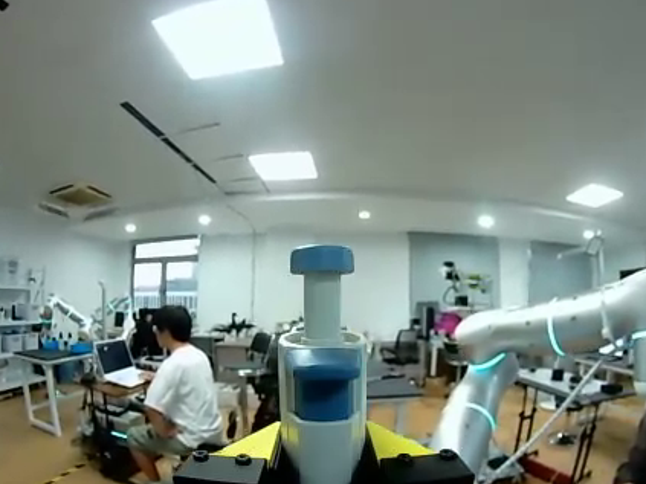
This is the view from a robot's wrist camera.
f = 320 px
The surface at (391, 313) has a depth from the camera of 5.13 metres.
A straight line from the surface at (341, 121) to the surface at (391, 313) would be 3.55 metres long.
The distance from the camera to the surface at (341, 121) is 2.47 metres.
The distance of the surface at (443, 180) from the surface at (350, 173) is about 1.07 metres.
In the depth comparison of the surface at (151, 365) and the surface at (350, 173), the closer one is the surface at (151, 365).
In this image, the depth of the surface at (274, 167) is roughly 3.22 metres.
Measured in 3D, the distance from the surface at (151, 365) to the surface at (151, 78) is 2.00 metres.
The z-distance from the camera to the surface at (151, 78) is 1.70 metres.
